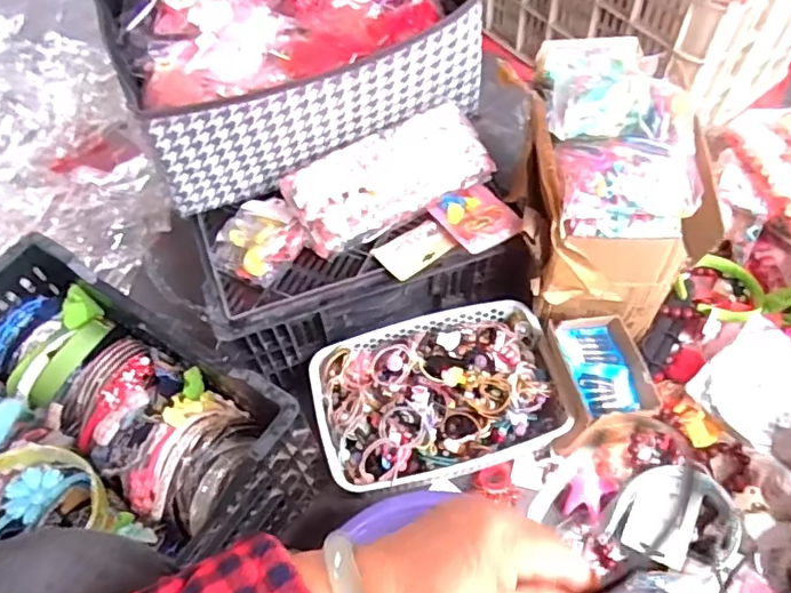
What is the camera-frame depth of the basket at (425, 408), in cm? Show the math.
Edges: (319, 433), (550, 366)
Physical size across the view ≈ 30.0 cm
Size in pixels = sqrt((550 - 319)^2 + (433 - 366)^2) = 241 px
Focal length ≈ 640 px
Depth = focal length * physical size / size in pixels = 640 * 30.0 / 241 = 79.7 cm
